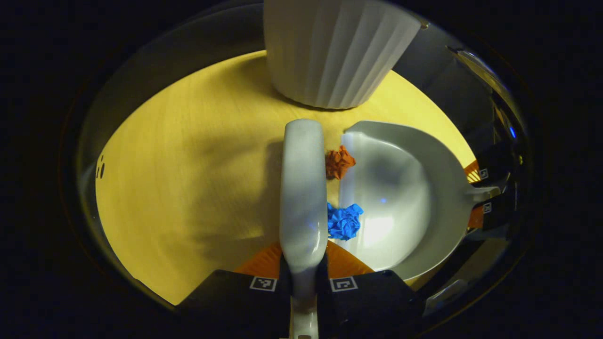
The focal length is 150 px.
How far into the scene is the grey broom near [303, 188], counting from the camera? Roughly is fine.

109 mm

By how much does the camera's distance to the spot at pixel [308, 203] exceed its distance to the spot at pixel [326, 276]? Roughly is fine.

31 mm

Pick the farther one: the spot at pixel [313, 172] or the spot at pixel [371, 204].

The spot at pixel [371, 204]

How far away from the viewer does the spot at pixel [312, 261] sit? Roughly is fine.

90 mm

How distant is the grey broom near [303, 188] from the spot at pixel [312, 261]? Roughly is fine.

62 mm

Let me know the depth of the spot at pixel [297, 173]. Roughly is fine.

113 mm

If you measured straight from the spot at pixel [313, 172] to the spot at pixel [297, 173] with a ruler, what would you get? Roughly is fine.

12 mm

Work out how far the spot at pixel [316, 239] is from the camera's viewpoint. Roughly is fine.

96 mm

